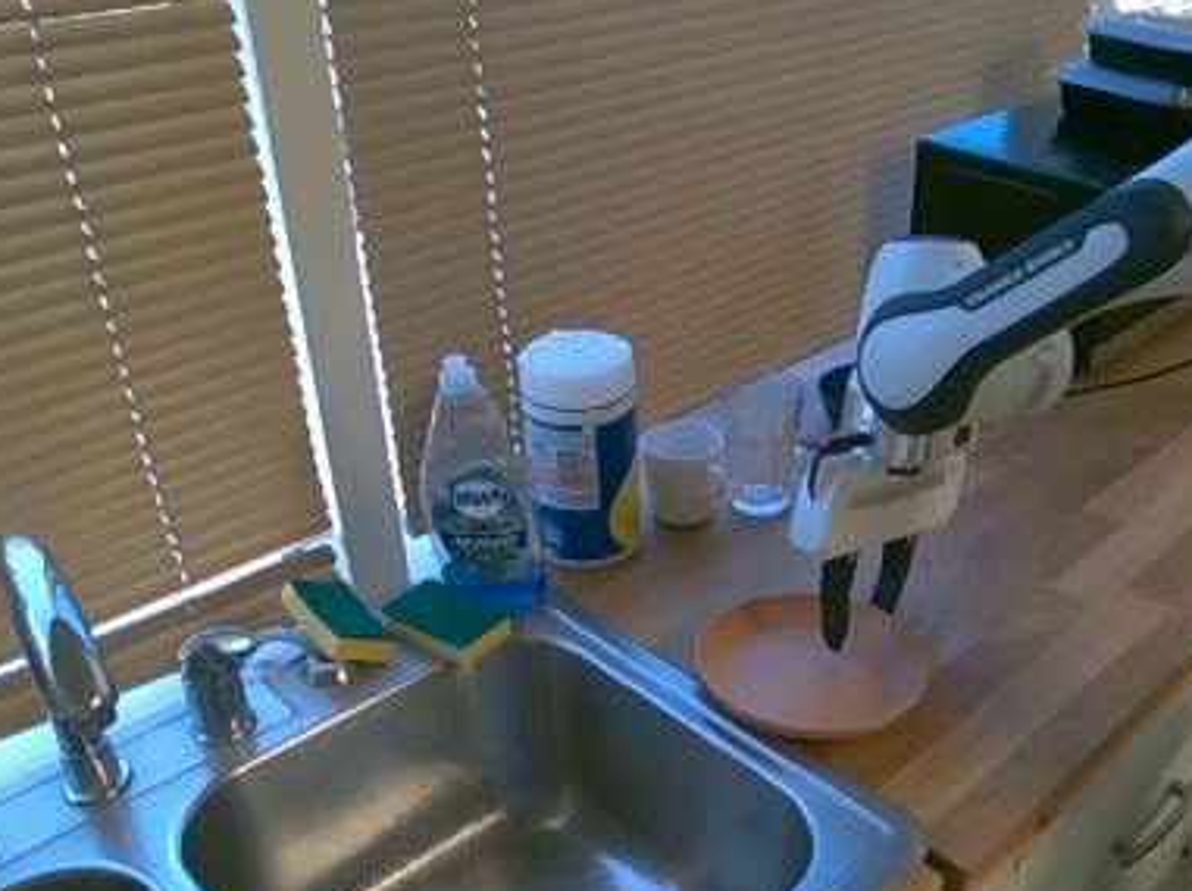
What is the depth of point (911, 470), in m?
1.028
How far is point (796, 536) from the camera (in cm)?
100.2
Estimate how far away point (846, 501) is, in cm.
99.4
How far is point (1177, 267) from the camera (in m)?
0.765
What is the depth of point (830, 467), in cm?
98.6
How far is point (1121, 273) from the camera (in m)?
0.771
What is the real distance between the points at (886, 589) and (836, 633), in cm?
7.6
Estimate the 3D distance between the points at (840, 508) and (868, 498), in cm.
4.1
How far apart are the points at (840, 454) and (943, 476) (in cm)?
14.6
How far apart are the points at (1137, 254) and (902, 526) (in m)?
0.362
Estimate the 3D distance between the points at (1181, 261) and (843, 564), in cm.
37.8
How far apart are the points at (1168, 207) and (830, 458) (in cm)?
32.5
